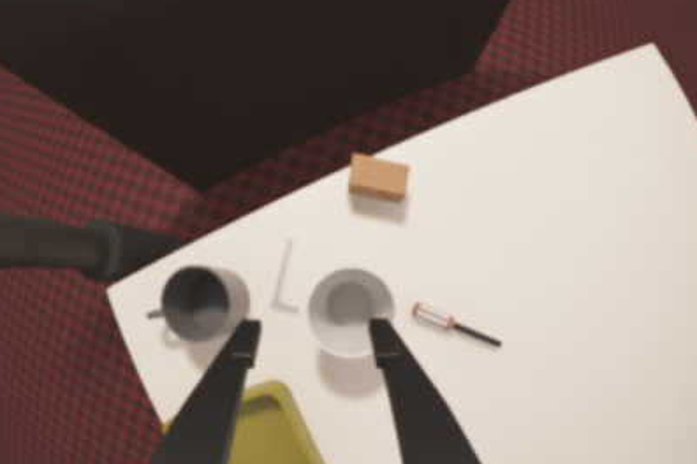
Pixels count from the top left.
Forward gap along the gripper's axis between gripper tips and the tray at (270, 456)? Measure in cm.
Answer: 15.6 centimeters.
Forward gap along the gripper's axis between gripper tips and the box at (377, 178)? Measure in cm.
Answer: 26.3 centimeters.
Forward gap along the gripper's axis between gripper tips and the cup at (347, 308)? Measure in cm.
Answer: 23.8 centimeters.
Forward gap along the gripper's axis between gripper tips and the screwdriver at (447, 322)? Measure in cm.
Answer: 20.8 centimeters.
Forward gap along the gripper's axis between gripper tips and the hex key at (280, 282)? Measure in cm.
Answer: 25.4 centimeters.
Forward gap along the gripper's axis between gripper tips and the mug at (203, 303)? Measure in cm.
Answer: 25.2 centimeters.
